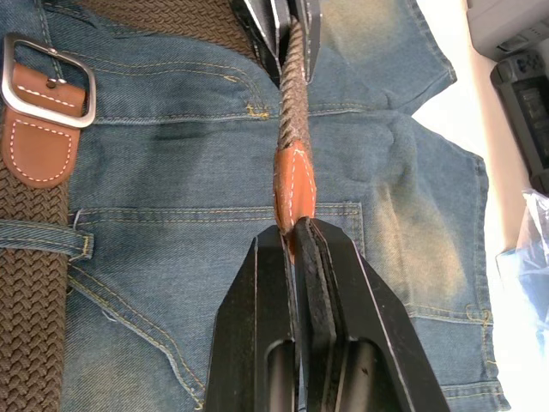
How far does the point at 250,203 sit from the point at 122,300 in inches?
4.19

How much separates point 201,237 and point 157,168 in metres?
0.054

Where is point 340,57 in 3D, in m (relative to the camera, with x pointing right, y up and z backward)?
(0.067, 0.145, -0.337)

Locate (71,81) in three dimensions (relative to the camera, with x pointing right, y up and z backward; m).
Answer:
(-0.118, 0.070, -0.195)

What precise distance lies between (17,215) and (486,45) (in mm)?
595

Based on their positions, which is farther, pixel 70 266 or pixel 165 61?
pixel 165 61

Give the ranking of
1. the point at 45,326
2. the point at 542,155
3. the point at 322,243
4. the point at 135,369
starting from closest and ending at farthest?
the point at 322,243, the point at 45,326, the point at 135,369, the point at 542,155

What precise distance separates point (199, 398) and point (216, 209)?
122 mm

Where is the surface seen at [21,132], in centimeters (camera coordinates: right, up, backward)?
(-12.8, 3.5, -16.9)

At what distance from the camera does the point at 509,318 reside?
1.284 feet

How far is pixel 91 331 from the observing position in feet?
0.606

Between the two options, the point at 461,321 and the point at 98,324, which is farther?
the point at 461,321

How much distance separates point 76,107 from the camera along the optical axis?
188 mm

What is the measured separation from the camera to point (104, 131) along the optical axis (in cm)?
20.9

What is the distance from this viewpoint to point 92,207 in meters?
0.197

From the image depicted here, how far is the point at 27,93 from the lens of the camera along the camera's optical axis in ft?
0.568

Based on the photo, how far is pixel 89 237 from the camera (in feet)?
0.608

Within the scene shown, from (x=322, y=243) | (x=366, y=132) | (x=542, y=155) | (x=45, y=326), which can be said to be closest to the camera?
(x=322, y=243)

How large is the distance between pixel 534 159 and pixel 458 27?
224 millimetres

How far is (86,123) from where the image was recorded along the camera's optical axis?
0.617 ft

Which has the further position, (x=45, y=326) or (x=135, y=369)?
(x=135, y=369)

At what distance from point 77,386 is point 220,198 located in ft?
0.446

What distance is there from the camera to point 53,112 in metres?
0.178
